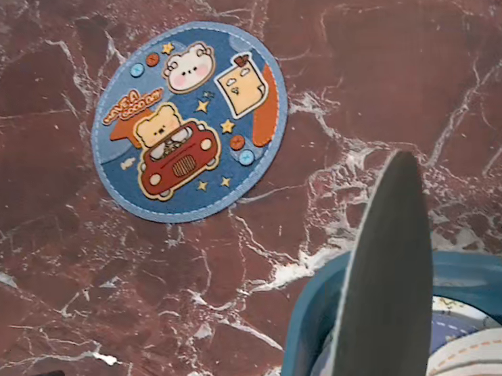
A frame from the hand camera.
I need the width of the blue coaster at pixel [188, 130]. No need to be exact.
About 18 centimetres
